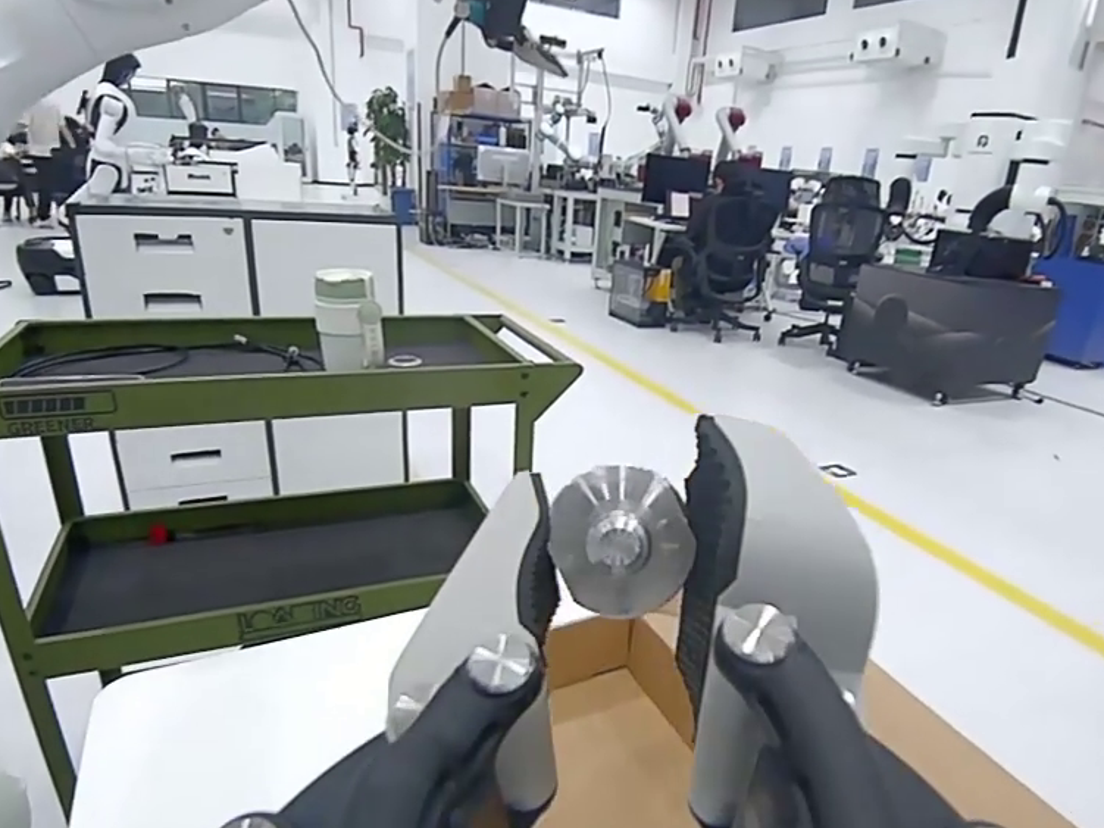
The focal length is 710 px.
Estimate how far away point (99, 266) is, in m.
1.572
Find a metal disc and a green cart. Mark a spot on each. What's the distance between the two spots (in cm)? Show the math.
Metal disc: at (621, 531), depth: about 11.7 cm
Green cart: at (144, 586), depth: about 103.4 cm
Offset across the image: about 74.8 cm
Depth offset = 103.4 - 11.7 = 91.7 cm
Distance = sqrt(offset across the image^2 + depth offset^2) = sqrt(74.8^2 + 91.7^2) = 118.3 cm
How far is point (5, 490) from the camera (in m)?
2.098
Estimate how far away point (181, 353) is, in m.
1.033
